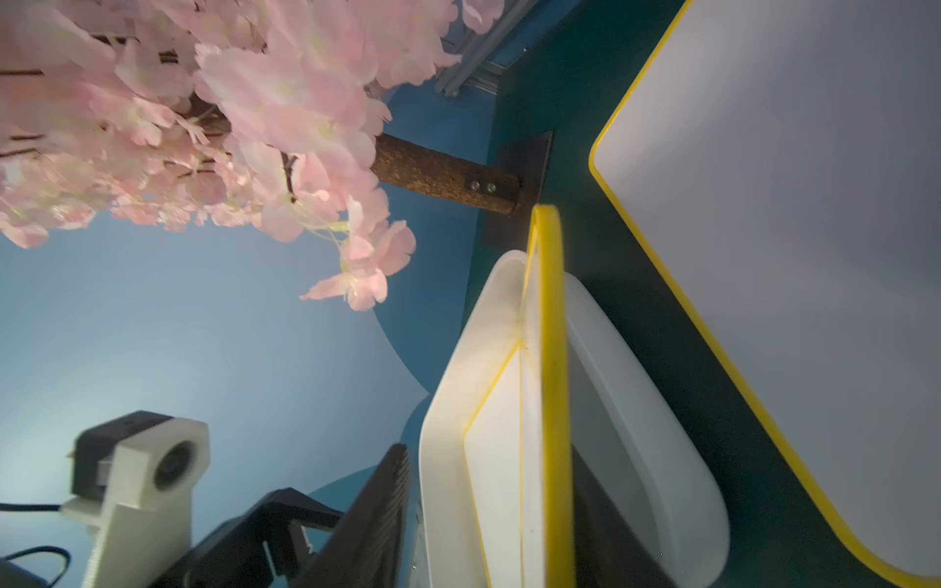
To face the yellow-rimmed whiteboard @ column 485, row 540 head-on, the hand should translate 2cm to the right and 34cm down.
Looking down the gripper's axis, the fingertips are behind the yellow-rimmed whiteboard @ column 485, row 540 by 15cm.
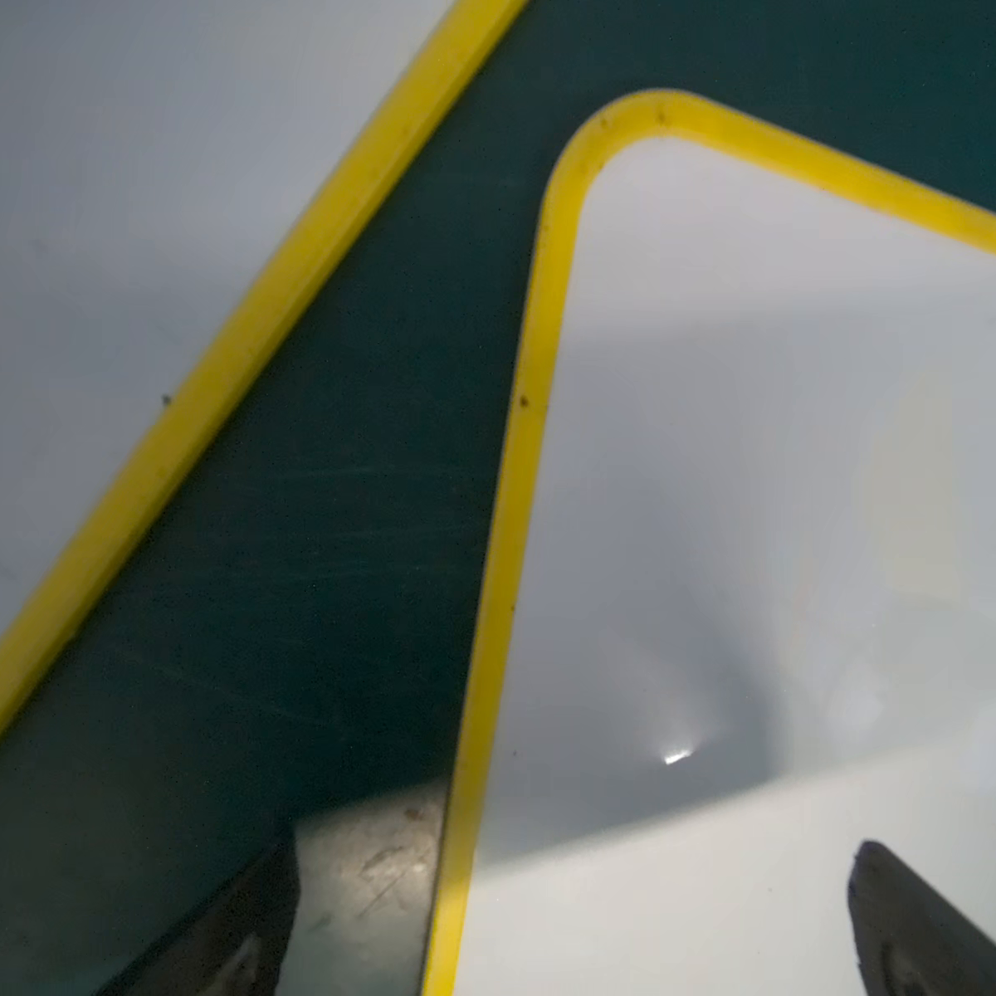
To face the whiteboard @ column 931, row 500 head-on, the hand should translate 7cm to the right and 4cm up.
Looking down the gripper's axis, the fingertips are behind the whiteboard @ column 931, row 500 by 4cm.
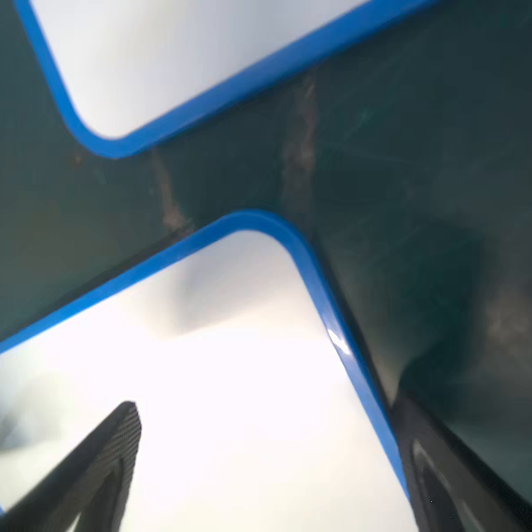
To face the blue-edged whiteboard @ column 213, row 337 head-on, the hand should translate 2cm to the left and 1cm up.
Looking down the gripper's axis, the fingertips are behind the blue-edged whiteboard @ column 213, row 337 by 3cm.
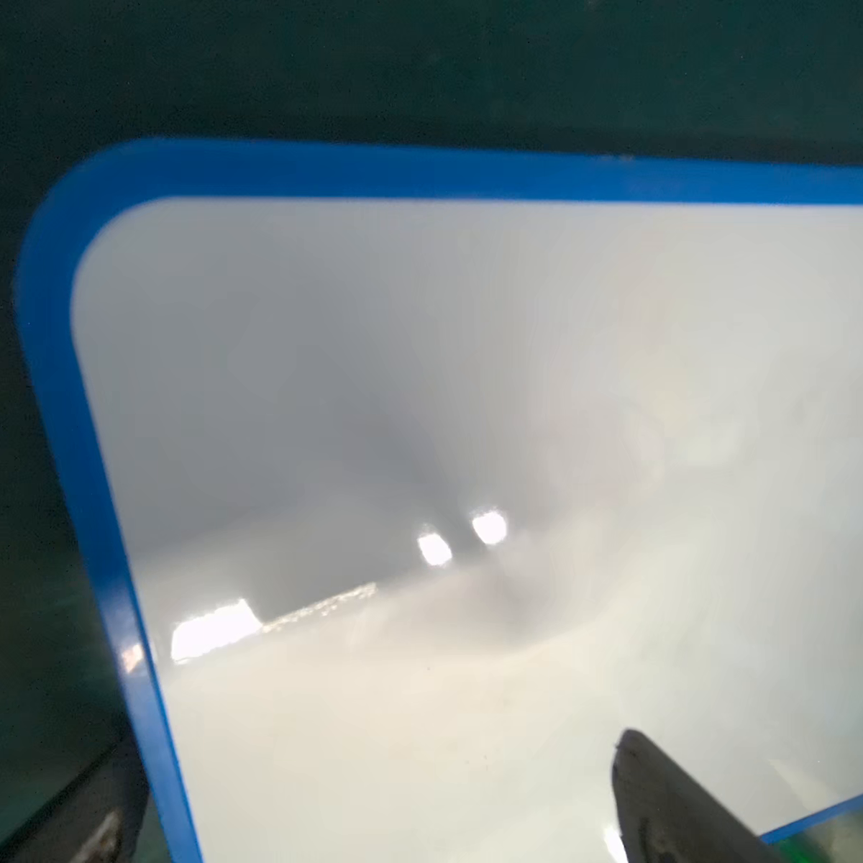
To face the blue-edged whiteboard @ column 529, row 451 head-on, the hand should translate 3cm to the right and 5cm up.
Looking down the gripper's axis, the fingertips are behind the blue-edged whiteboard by 2cm.
